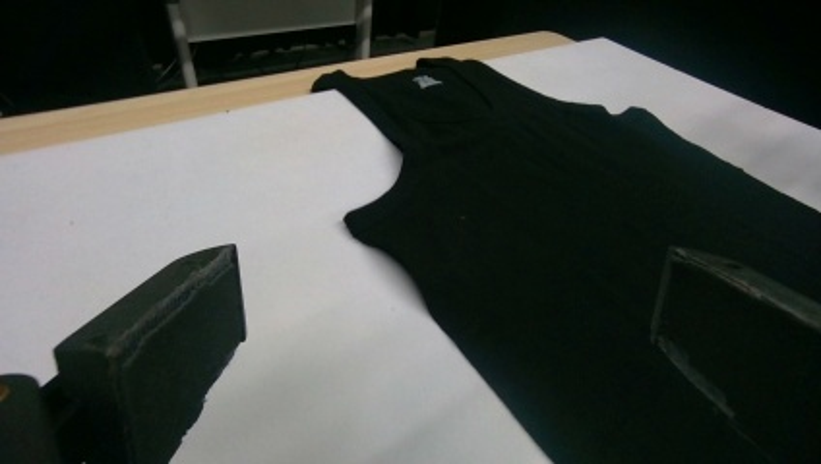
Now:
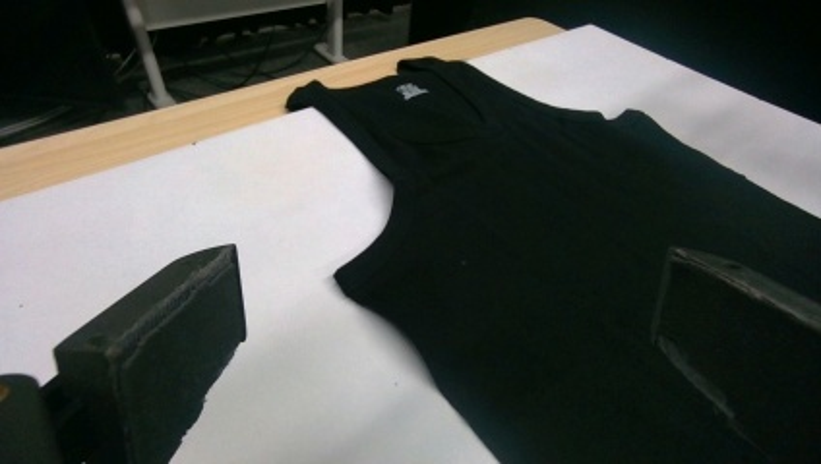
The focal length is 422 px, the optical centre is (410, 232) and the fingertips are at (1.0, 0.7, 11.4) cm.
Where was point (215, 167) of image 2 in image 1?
[245, 131]
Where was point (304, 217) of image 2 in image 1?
[321, 174]
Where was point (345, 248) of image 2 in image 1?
[355, 199]
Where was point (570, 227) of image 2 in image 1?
[567, 198]
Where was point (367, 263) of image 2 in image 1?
[374, 212]
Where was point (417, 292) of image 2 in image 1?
[418, 237]
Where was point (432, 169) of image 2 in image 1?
[440, 143]
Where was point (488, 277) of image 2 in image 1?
[486, 231]
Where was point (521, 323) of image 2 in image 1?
[514, 270]
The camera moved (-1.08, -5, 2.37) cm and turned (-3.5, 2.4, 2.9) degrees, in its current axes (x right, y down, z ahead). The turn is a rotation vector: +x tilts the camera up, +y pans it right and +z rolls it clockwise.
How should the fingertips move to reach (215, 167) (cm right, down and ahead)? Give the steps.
Same point in image 1: (245, 131)
Lens distortion: small
With the camera's turn undone = (245, 131) rotated by (3.5, -2.4, -2.9) degrees = (216, 111)
Disparity in y = 111 − 167 = -56 px
Pixels from centre = 111 − 232 = -121 px
Depth = (focal length × move down − pixels from centre × move ahead) / disparity = (422 × (-5) − (-121) × 2.37) / (-56) = (-2110 − (-286.77)) / (-56) = -1823.23 / (-56) = 32.6 cm
Right of the camera = (x − centre x) × depth / focal length = (215 − 410) × 32.6 / 422 = -15.1 cm
Down from the camera = (y − centre y) × depth / focal length = (167 − 232) × 32.6 / 422 = -5.0 cm
From the fingertips = (right, down, depth) − fingertips = (-15.1, -5.0, 32.6) − (1.0, 0.7, 11.4) = (-16.1, -5.7, 21.2) cm
Between the fingers? no
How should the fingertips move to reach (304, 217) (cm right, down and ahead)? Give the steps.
Same point in image 1: (321, 174)
Lens distortion: small
With the camera's turn undone = (321, 174) rotated by (3.5, -2.4, -2.9) degrees = (298, 152)
Disparity in y = 152 − 217 = -65 px
Pixels from centre = 152 − 232 = -80 px
Depth = (focal length × move down − pixels from centre × move ahead) / disparity = (422 × (-5) − (-80) × 2.37) / (-65) = (-2110 − (-189.6)) / (-65) = -1920.4 / (-65) = 29.5 cm
Right of the camera = (x − centre x) × depth / focal length = (304 − 410) × 29.5 / 422 = -7.4 cm
Down from the camera = (y − centre y) × depth / focal length = (217 − 232) × 29.5 / 422 = -1.0 cm
From the fingertips = (right, down, depth) − fingertips = (-7.4, -1.0, 29.5) − (1.0, 0.7, 11.4) = (-8.4, -1.7, 18.1) cm
Between the fingers? no
